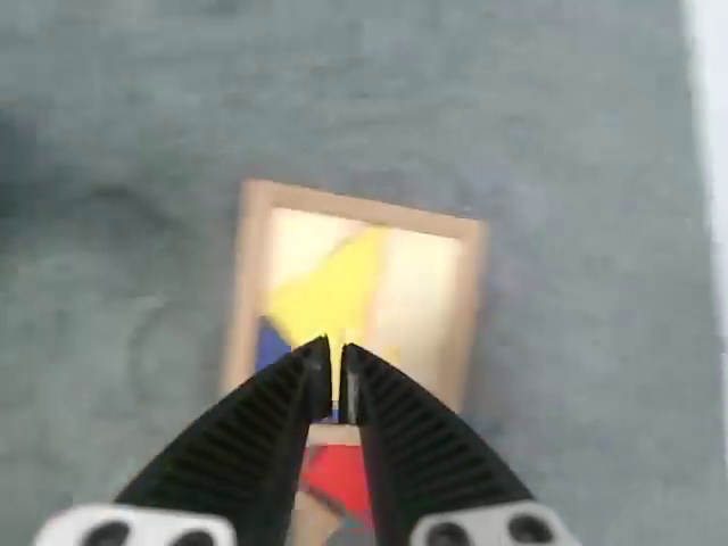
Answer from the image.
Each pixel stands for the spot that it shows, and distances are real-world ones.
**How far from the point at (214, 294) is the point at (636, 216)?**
approx 24.5 cm

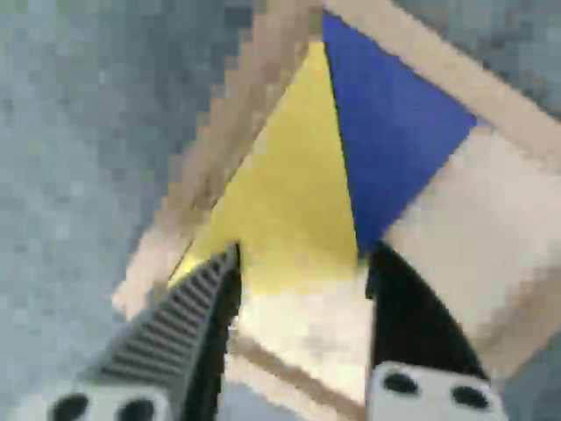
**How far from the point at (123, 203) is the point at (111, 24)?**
approx 5.1 cm

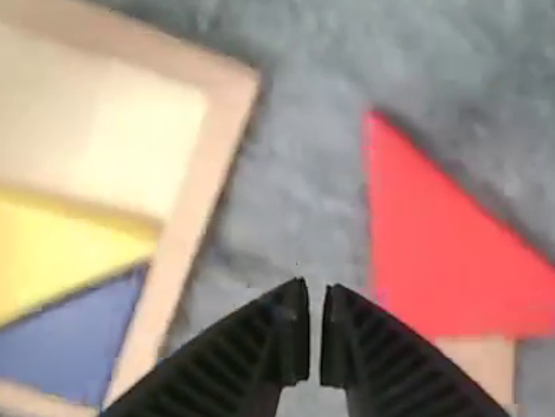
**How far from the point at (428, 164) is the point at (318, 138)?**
approx 3.1 cm

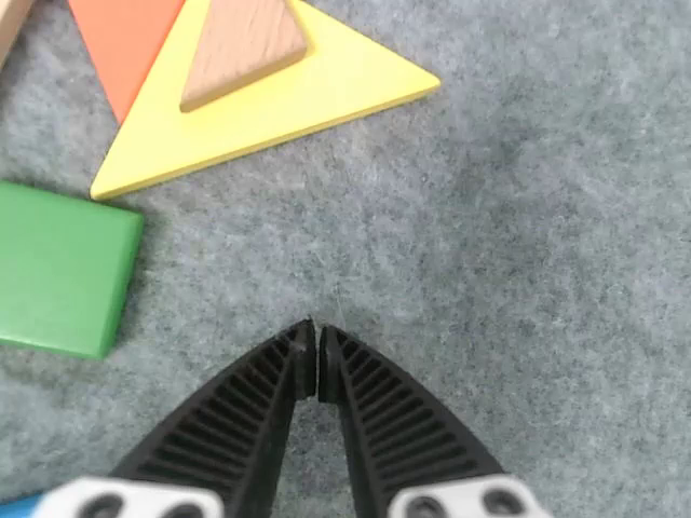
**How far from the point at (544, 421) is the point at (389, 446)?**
approx 8.2 cm

